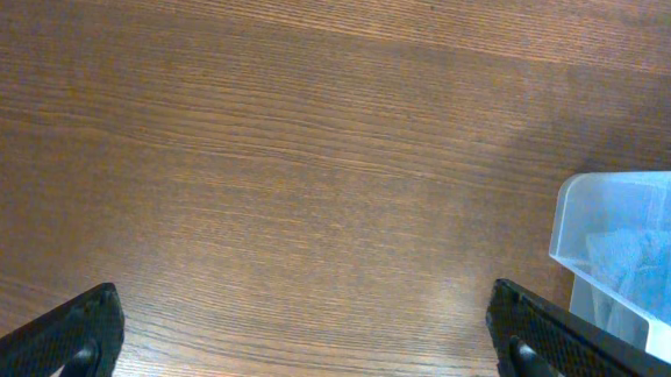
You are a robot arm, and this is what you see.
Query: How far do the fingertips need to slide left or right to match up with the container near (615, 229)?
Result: Approximately 9.5in to the right.
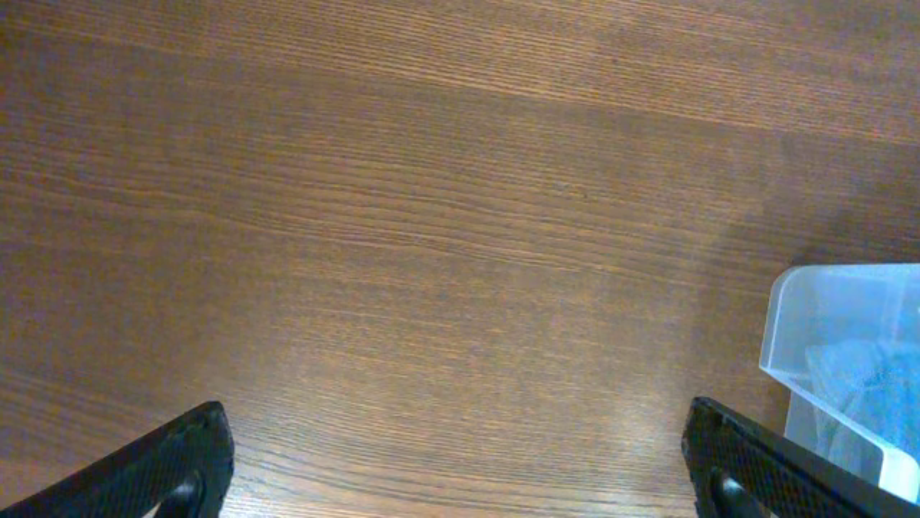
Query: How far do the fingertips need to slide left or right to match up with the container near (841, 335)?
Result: Approximately 9.4in to the right.
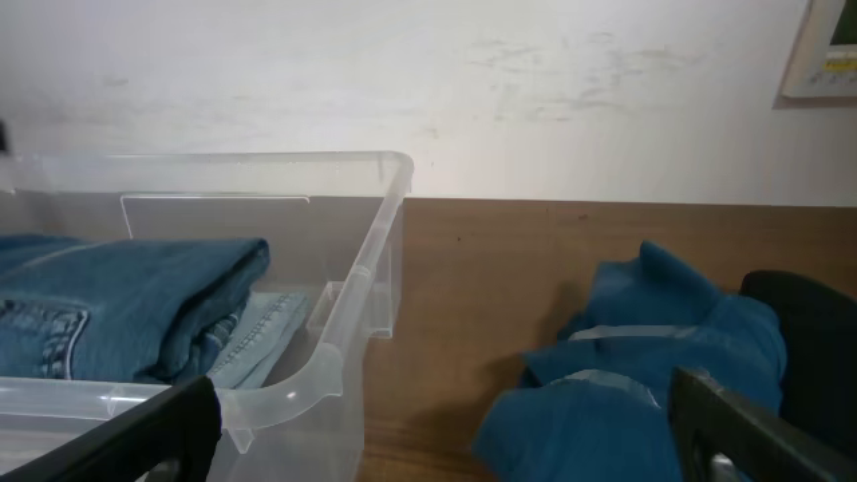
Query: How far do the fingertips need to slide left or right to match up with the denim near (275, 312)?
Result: Approximately 4.2in to the left.
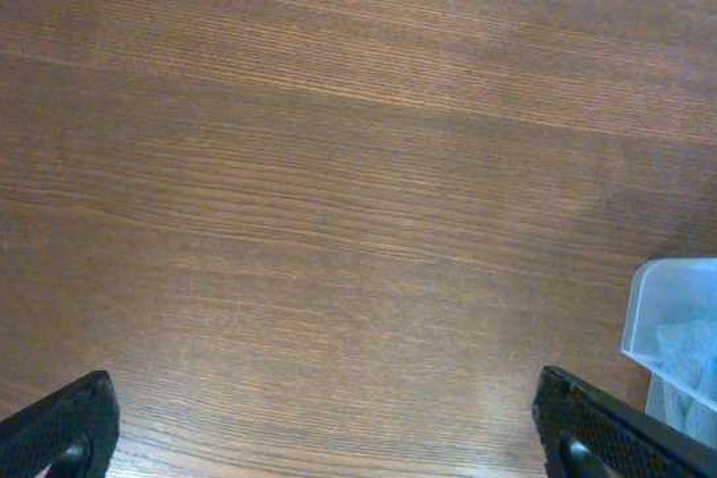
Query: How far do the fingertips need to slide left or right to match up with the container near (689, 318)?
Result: Approximately 9.9in to the right.
